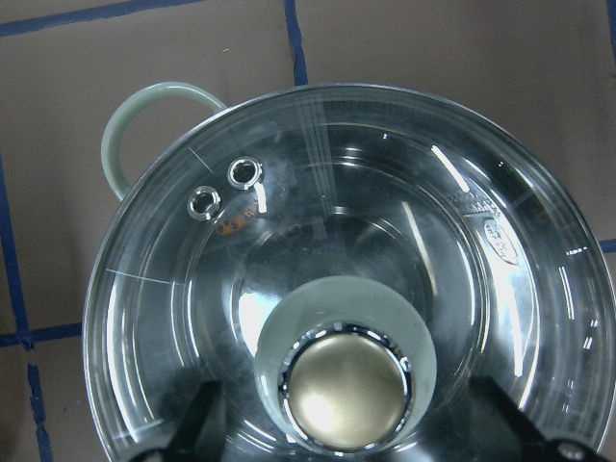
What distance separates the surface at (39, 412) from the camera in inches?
13.5 inches.
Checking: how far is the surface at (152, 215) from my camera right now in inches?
8.3 inches.
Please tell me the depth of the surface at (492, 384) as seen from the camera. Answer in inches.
5.2 inches.
